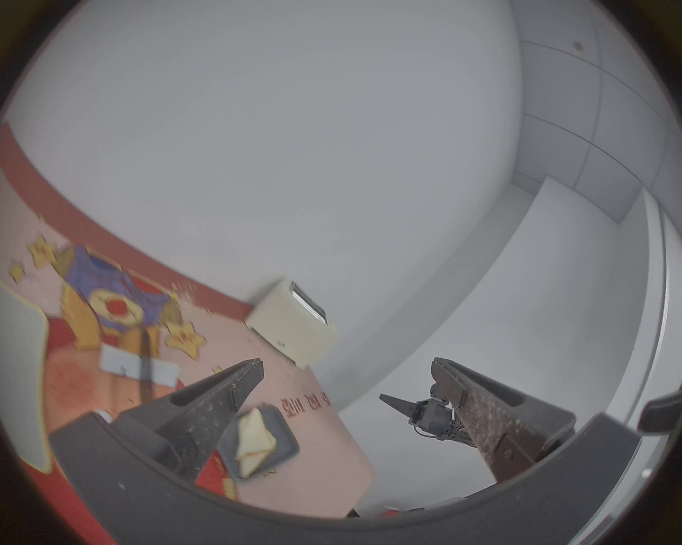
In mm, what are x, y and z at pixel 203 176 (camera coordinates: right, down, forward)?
(-301, -208, 312)

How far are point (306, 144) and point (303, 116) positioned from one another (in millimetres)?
77

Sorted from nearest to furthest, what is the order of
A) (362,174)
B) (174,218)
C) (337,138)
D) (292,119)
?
(174,218), (292,119), (337,138), (362,174)

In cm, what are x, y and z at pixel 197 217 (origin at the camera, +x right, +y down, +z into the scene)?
(-32.1, -12.2, 33.6)

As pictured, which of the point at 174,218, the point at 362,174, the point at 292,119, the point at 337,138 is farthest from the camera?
the point at 362,174

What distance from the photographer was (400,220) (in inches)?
26.27

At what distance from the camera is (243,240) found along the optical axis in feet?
1.352

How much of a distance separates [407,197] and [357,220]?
0.787 feet

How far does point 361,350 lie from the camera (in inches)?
32.37

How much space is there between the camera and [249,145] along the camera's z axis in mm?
341

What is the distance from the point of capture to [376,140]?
49.3 cm

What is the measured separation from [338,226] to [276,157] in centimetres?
25.5

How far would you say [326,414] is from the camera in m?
0.463

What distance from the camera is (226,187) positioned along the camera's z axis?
35.0 centimetres

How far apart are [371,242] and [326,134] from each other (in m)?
0.363

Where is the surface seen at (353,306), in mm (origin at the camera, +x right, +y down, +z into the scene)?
(43, 130, 692)

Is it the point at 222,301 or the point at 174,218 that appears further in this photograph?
the point at 222,301

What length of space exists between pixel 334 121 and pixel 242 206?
334mm

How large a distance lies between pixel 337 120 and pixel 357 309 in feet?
2.089

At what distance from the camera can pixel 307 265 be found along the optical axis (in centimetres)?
53.2

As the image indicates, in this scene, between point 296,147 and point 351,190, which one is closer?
point 296,147

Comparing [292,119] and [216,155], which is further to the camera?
[292,119]

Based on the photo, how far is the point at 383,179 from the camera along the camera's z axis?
560 millimetres
